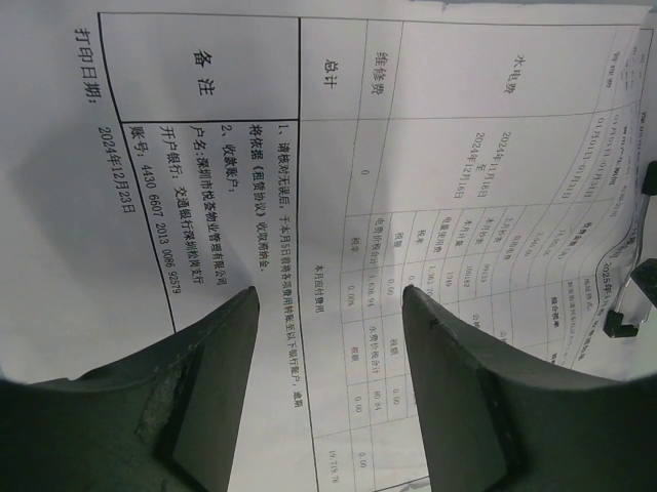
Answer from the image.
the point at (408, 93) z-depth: 12 cm
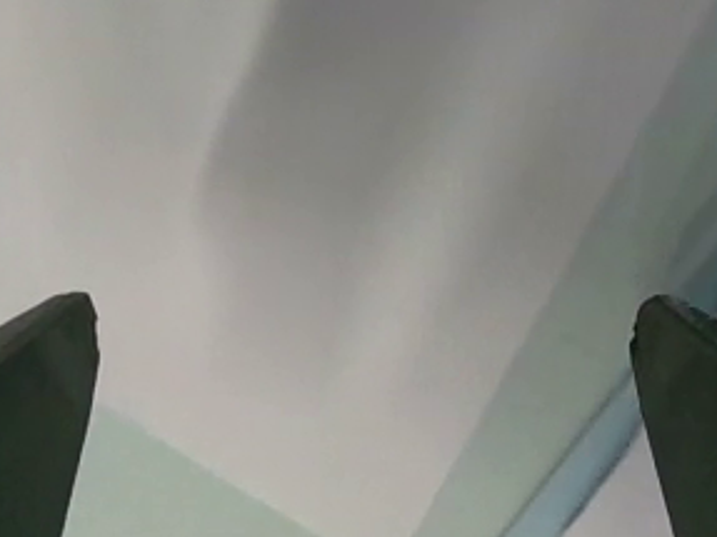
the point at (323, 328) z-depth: 19 cm
